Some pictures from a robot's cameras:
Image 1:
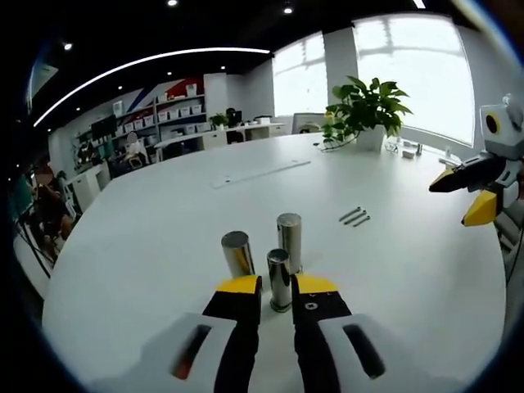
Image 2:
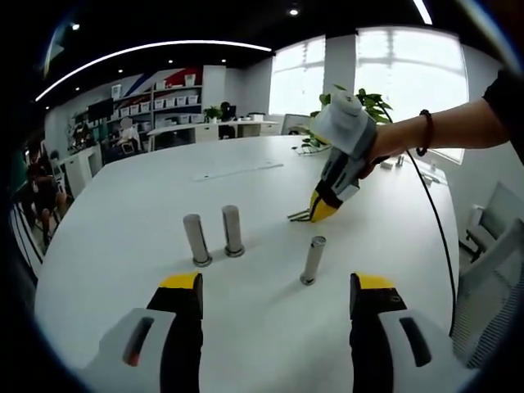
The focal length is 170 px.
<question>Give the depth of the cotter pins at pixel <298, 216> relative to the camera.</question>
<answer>I'd estimate 0.31 m.</answer>
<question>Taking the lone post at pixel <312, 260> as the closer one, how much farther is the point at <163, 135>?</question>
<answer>The point at <163, 135> is 2.92 m farther back.</answer>
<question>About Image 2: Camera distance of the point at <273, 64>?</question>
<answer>About 3.65 m.</answer>
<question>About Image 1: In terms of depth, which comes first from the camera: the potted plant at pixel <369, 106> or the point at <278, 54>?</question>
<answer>That would be the potted plant at pixel <369, 106>.</answer>
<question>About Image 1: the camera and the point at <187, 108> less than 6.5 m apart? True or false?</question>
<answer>True</answer>
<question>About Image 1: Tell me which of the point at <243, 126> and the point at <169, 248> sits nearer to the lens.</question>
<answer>Pretty sure it's the point at <169, 248>.</answer>
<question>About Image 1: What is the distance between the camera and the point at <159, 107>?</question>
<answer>3.75 m, roughly.</answer>
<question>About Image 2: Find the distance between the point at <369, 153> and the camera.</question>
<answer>About 0.19 m.</answer>
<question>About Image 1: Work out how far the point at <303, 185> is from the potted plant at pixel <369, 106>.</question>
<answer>I get 0.56 m.</answer>
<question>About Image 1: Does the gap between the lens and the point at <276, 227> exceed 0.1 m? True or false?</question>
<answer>True</answer>
